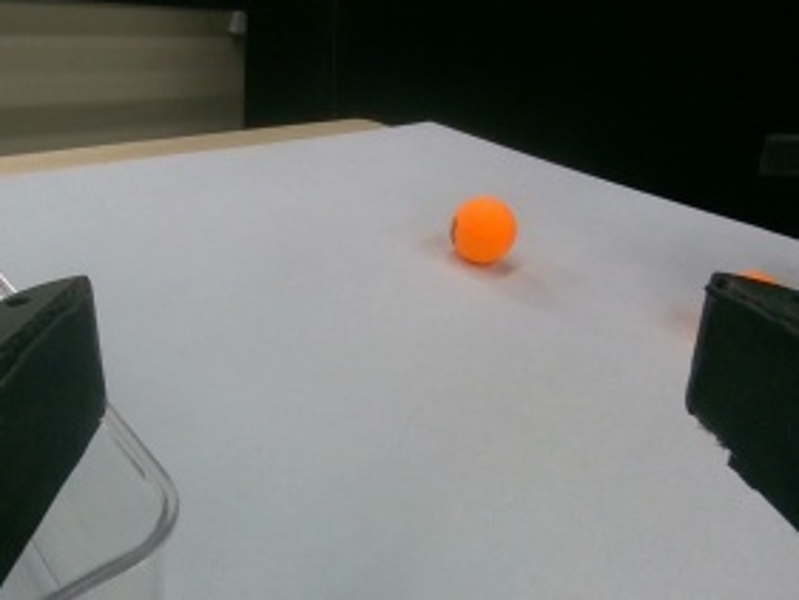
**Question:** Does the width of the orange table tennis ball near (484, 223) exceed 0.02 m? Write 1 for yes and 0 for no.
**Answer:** 1

